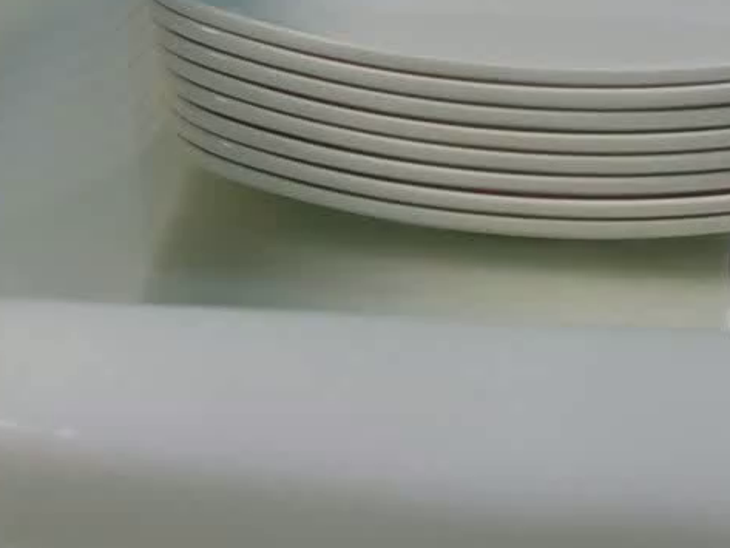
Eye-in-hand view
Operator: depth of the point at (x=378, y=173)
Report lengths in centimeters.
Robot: It's 41.3 cm away.
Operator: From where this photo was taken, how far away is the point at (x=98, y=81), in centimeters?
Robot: About 39.5 cm.
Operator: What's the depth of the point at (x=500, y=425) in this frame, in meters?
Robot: Its depth is about 0.160 m.
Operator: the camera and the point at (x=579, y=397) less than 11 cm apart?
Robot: No.
